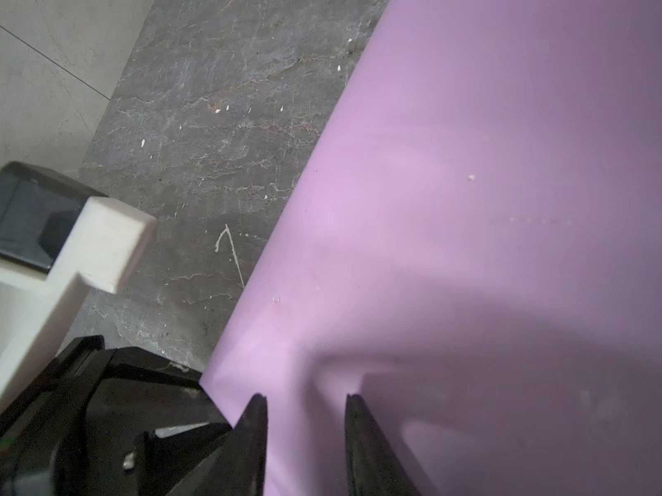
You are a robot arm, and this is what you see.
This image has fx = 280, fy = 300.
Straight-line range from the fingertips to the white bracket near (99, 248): 9 cm.
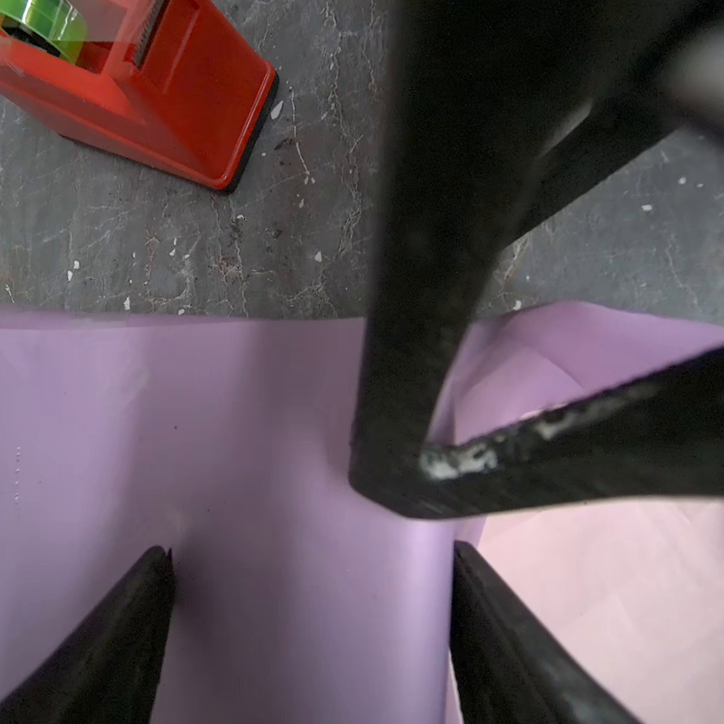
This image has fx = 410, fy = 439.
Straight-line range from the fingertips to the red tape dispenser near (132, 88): 17 cm.
